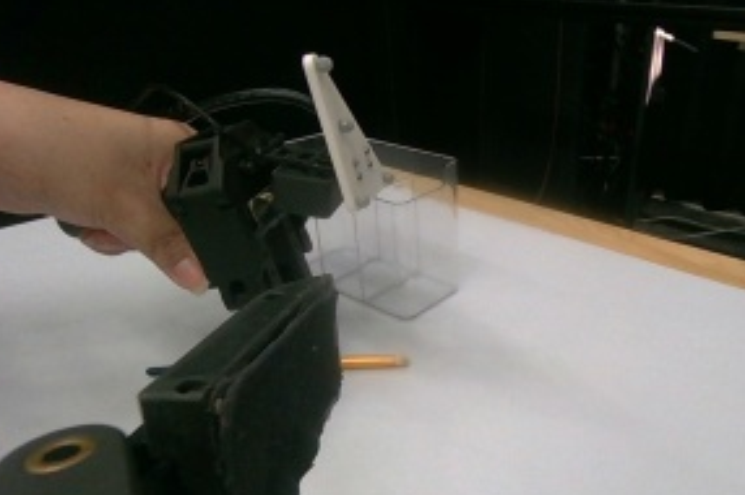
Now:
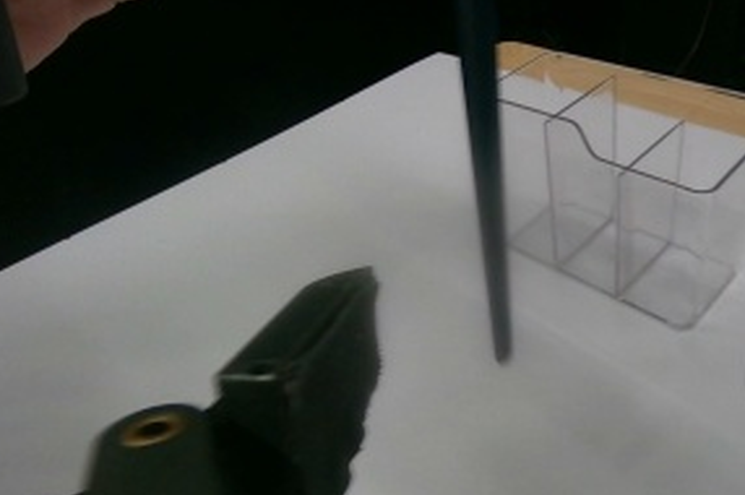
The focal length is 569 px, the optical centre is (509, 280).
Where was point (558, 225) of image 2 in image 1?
[323, 246]
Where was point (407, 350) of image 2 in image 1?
[186, 330]
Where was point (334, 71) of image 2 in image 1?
hidden
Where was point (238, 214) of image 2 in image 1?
[65, 247]
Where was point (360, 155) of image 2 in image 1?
hidden
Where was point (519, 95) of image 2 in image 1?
hidden
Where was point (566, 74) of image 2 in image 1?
hidden
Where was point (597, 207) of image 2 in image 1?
[343, 225]
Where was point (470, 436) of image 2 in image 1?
hidden
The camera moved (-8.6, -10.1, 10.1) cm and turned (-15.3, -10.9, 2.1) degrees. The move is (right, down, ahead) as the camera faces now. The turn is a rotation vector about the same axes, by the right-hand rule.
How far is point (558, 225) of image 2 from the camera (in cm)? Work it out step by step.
Match in image 1: (323, 246)
Lens distortion: small
Without the rotation = (323, 246) rotated by (15.3, 10.9, -2.1) degrees = (427, 97)
Shift in x = 427 - 558 = -131 px
Pixels from centre = 427 - 509 = -82 px
Depth = (focal length * move right - pixels from centre * move ahead) / shift = (569 * (-8.6) - (-82) * 10.1) / (-131) = (-4893.4 - (-828.2)) / (-131) = -4065.2 / (-131) = 31.0 cm
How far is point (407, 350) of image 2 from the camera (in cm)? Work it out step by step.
Match in image 1: (186, 330)
Lens distortion: small
Without the rotation = (186, 330) rotated by (15.3, 10.9, -2.1) degrees = (314, 188)
Shift in y = 188 - 350 = -162 px
Pixels from centre = 188 - 280 = -92 px
Depth = (focal length * move down - pixels from centre * move ahead) / shift = (569 * (-10.1) - (-92) * 10.1) / (-162) = (-5746.9 - (-929.2)) / (-162) = -4817.7 / (-162) = 29.7 cm
